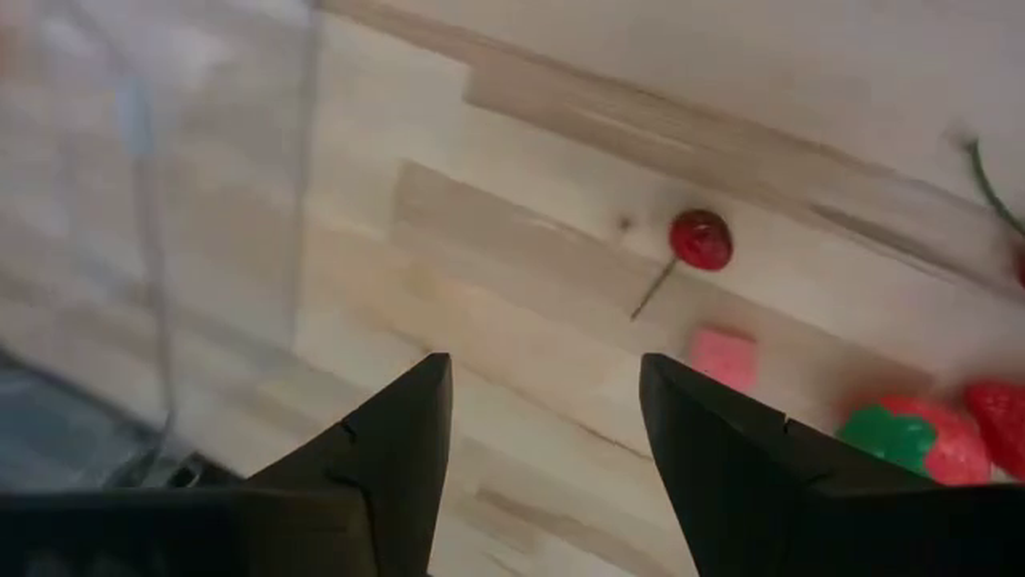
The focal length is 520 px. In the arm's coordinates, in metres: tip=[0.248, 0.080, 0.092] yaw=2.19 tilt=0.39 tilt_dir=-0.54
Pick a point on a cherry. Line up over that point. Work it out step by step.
Cherry: pixel (702, 241)
Spot straight below the gripper: (633, 210)
Gap right in the picture ≈ 0.026 m
Gap up in the picture ≈ -0.001 m
Picture right, in the arm's axes = (cos(yaw), sin(yaw)) = (cos(2.19), sin(2.19)) = (-0.580, 0.814)
Picture up, in the arm's axes = (-sin(yaw), cos(yaw)) = (-0.814, -0.580)
Move = gap right × picture right + gap up × picture up = 0.026 × (-0.580, 0.814) + (-0.001) × (-0.814, -0.580) = (-0.014, 0.022) m
Goal = tip + move = (0.248, 0.080) + (-0.014, 0.022) = (0.234, 0.102) m
Distance to move = √((-0.014)² + 0.022²) = 0.026 m
Lined up already (within 0.02 m)? 0.026 ≥ 0.02, so no
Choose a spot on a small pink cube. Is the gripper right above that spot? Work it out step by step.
Small pink cube: pixel (724, 353)
Spot straight below the gripper: (633, 210)
Gap right in the picture ≈ 0.043 m
Gap up in the picture ≈ -0.054 m
Picture right, in the arm's axes = (cos(yaw), sin(yaw)) = (cos(2.19), sin(2.19)) = (-0.580, 0.814)
Picture up, in the arm's axes = (-sin(yaw), cos(yaw)) = (-0.814, -0.580)
Move = gap right × picture right + gap up × picture up = 0.043 × (-0.580, 0.814) + (-0.054) × (-0.814, -0.580) = (0.019, 0.066) m
Goal = tip + move = (0.248, 0.080) + (0.019, 0.066) = (0.267, 0.146) m
Distance to move = √(0.019² + 0.066²) = 0.069 m
Lined up (within 0.02 m)? 0.069 ≥ 0.02, so no
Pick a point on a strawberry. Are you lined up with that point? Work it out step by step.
Strawberry: pixel (920, 441)
Spot straight below the gripper: (633, 210)
Gap right in the picture ≈ 0.105 m
Gap up in the picture ≈ -0.056 m
Picture right, in the arm's axes = (cos(yaw), sin(yaw)) = (cos(2.19), sin(2.19)) = (-0.580, 0.814)
Picture up, in the arm's axes = (-sin(yaw), cos(yaw)) = (-0.814, -0.580)
Move = gap right × picture right + gap up × picture up = 0.105 × (-0.580, 0.814) + (-0.056) × (-0.814, -0.580) = (-0.015, 0.118) m
Goal = tip + move = (0.248, 0.080) + (-0.015, 0.118) = (0.233, 0.198) m
Distance to move = √((-0.015)² + 0.118²) = 0.119 m
Lined up (within 0.02 m)? 0.119 ≥ 0.02, so no
